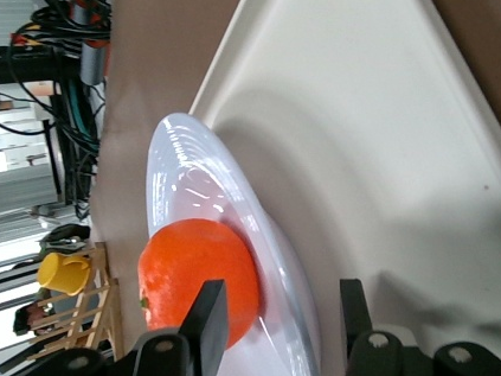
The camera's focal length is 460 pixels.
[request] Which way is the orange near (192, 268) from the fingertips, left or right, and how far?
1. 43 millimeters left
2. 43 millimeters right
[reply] 1
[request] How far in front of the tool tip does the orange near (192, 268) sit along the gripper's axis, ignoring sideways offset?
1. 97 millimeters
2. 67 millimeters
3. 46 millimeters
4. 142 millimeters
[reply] 3
